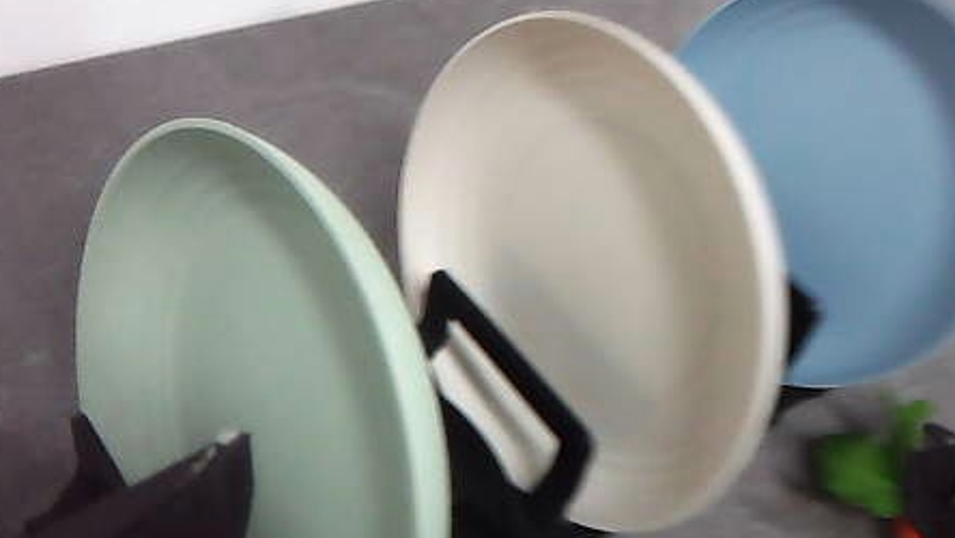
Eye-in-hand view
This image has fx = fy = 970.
The blue plate at (x=874, y=112) is positioned to the gripper's right.
The distance separating the green plate at (x=241, y=306) from the fingertips is 23.3 centimeters.
The blue plate at (x=874, y=112) lies ahead of the gripper tips, along the gripper axis, by 35.0 centimeters.
